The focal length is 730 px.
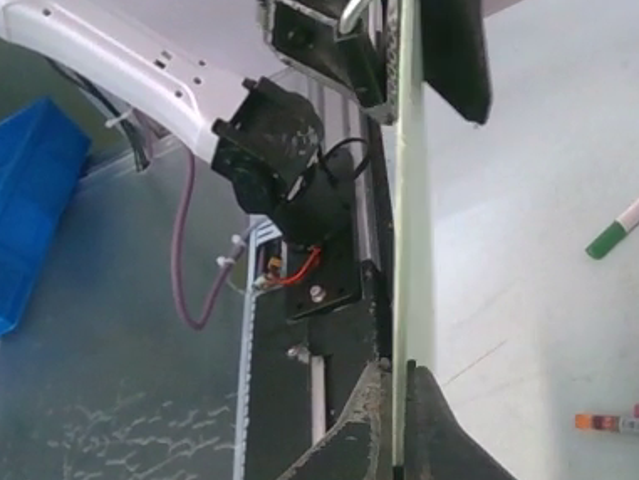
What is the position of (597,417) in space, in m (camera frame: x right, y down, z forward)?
(0.174, 0.110, 0.428)

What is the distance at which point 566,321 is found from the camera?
492 mm

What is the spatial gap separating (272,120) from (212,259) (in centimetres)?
20.6

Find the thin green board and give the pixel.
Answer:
(411, 143)

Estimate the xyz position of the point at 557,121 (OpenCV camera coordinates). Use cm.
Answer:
(21.0, -10.4, 62.4)

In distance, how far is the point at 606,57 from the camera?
2.112ft

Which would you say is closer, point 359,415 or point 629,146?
point 359,415

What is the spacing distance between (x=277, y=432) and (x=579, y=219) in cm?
28.6

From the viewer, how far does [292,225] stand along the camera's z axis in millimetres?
644

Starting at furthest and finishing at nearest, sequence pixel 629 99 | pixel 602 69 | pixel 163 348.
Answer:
pixel 163 348, pixel 602 69, pixel 629 99

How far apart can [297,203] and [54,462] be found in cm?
32.6

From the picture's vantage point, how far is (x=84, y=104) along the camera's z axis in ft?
3.532

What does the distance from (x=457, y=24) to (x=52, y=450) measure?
0.576 metres

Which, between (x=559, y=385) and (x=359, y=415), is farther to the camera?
(x=559, y=385)

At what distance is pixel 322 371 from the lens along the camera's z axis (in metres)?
0.579

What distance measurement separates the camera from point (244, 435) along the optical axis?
1.891ft

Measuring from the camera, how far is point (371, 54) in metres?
0.268

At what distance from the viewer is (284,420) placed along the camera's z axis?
1.853ft
